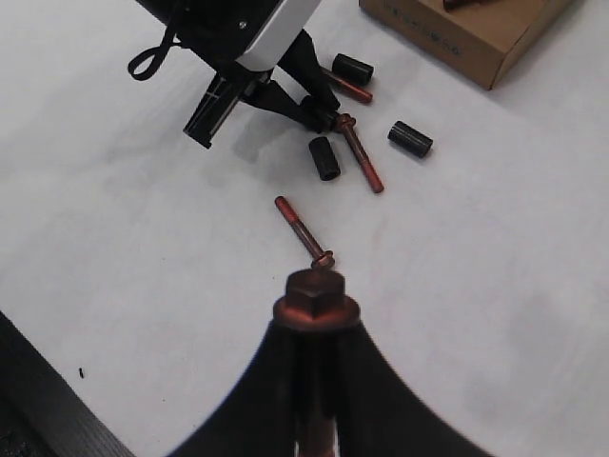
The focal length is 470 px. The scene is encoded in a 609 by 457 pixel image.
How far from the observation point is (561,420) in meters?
0.319

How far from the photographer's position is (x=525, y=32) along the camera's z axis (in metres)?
0.368

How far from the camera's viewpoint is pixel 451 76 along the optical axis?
415mm

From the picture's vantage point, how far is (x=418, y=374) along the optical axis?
0.337 m

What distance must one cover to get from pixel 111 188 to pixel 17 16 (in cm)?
24.1

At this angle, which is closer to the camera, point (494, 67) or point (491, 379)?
point (491, 379)

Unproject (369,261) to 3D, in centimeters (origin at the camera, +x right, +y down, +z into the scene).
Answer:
(4.6, 4.2, 36.9)

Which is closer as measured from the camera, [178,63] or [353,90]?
[353,90]

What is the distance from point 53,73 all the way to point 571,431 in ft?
1.753

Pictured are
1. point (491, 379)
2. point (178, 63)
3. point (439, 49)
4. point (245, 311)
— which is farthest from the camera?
point (178, 63)

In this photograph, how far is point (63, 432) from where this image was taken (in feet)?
1.145

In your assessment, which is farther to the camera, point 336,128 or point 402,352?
point 336,128

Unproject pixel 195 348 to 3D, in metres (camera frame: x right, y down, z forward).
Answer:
(-0.089, 0.108, 0.361)

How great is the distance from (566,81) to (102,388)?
0.450 meters

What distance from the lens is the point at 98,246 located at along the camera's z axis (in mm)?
399

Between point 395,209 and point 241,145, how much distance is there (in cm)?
14.7

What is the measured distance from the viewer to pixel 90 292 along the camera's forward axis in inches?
15.17

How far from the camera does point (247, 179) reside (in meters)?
0.404

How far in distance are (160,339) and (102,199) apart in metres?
0.136

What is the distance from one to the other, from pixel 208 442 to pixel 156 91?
423 mm

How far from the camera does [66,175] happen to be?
42.5 centimetres

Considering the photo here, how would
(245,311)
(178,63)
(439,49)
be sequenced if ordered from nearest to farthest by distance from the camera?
(245,311), (439,49), (178,63)

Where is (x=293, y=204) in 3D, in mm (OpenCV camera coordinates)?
(-15, -3, 392)
